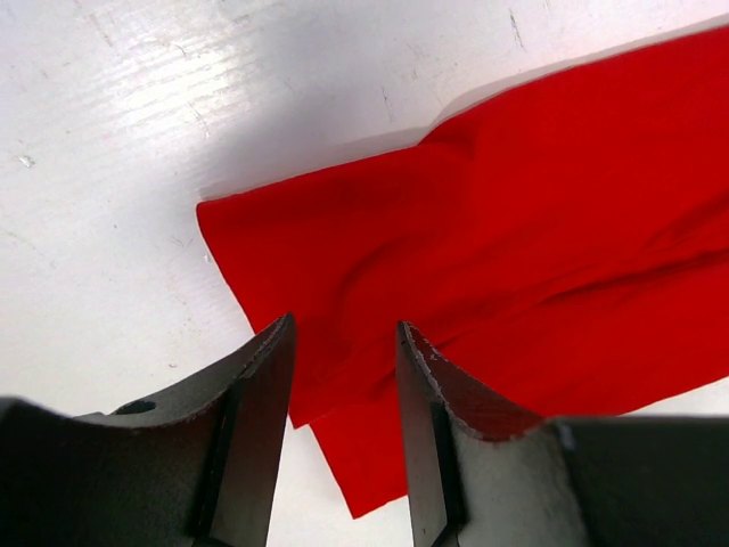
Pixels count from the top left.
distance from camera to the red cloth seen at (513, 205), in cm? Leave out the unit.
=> 22.3
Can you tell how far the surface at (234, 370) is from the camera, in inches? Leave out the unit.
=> 3.8
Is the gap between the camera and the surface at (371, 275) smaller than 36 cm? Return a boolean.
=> True
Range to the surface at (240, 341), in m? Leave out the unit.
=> 0.239
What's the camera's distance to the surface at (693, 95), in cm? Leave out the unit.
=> 21.6
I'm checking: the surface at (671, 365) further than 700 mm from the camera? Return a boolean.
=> False
